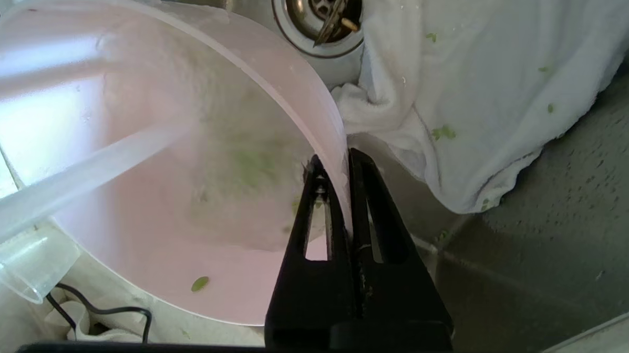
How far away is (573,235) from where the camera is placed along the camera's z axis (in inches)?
10.12

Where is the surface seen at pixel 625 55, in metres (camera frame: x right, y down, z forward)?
(0.258, -0.101, 0.282)

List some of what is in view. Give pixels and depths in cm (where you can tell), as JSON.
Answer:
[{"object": "white cloth", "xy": [498, 77], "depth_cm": 32.5}, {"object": "bowl", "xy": [147, 214]}, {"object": "sink", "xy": [550, 246], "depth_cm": 27.5}, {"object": "drain", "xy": [318, 15], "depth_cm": 38.2}]

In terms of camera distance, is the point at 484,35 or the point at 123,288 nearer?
the point at 484,35

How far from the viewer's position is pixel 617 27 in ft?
0.886

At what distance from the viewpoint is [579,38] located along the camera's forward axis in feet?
0.933

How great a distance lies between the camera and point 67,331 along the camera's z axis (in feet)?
1.817

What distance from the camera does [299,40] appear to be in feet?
1.324

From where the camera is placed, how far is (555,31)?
0.290 metres

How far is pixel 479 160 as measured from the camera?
371 mm

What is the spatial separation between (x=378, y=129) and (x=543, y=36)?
0.175 m

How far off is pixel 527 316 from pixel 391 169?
0.753 ft

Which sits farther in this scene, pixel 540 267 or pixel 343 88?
pixel 343 88

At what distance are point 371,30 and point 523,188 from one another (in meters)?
0.226

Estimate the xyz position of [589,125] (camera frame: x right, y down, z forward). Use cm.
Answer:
(24.2, -4.5, 29.8)

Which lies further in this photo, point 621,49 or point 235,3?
point 235,3

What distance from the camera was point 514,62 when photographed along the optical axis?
1.027 ft

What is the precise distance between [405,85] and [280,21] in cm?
16.6
